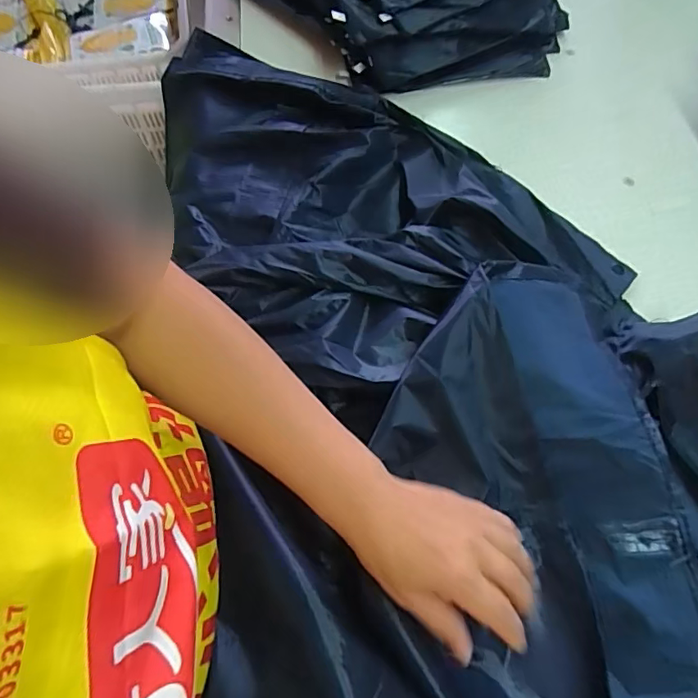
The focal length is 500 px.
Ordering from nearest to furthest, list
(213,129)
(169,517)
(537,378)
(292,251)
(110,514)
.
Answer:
(110,514), (169,517), (537,378), (292,251), (213,129)

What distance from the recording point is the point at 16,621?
18.0cm

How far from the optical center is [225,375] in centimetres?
32.2

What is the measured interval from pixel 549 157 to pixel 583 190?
6.0 cm

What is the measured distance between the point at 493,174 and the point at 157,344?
0.437 m

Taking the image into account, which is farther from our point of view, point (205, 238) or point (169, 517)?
point (205, 238)

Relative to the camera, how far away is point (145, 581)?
24.8 cm

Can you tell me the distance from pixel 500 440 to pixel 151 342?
0.281 metres

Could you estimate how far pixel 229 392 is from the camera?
1.070 ft

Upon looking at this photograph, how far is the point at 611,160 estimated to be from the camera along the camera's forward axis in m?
0.602

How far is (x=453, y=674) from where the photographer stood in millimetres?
389

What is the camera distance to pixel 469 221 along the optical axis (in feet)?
1.720

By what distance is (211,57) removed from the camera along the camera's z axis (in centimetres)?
63.2

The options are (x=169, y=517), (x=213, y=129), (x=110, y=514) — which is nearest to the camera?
(x=110, y=514)

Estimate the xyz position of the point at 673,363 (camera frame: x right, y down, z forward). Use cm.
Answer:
(28.8, 0.9, 44.4)

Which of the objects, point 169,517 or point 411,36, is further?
point 411,36

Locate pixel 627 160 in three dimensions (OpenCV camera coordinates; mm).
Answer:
(354, -242, 601)

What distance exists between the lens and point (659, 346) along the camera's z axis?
0.457 metres

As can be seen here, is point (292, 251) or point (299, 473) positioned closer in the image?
point (299, 473)

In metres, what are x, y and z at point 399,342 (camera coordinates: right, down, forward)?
(0.047, -0.010, 0.463)

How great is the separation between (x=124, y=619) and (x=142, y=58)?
1.372 m

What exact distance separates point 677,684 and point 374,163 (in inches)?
20.80

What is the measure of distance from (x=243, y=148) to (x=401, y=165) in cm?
19.0
